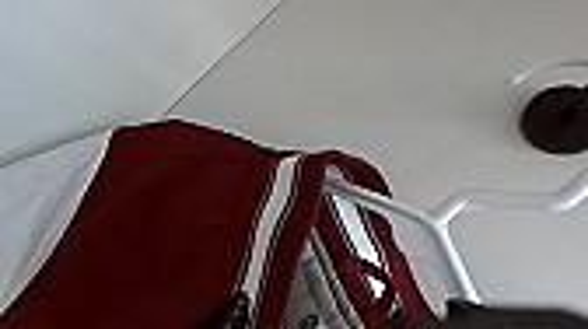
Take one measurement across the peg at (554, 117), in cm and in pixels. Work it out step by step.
Real size: about 4.1 cm
Opposite edges: (554, 89), (554, 152)
Size in the image = 152 - 89 = 63 px
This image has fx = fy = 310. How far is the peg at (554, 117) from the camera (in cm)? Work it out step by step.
Distance from the camera = focal length * real size / size in the image = 310 * 4.1 / 63 = 20.2 cm
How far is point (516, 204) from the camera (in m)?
0.198
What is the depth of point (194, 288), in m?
0.199
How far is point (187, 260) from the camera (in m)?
0.208
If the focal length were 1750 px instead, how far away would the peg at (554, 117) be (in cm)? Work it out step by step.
Distance from the camera = focal length * real size / size in the image = 1750 * 4.1 / 63 = 113.9 cm
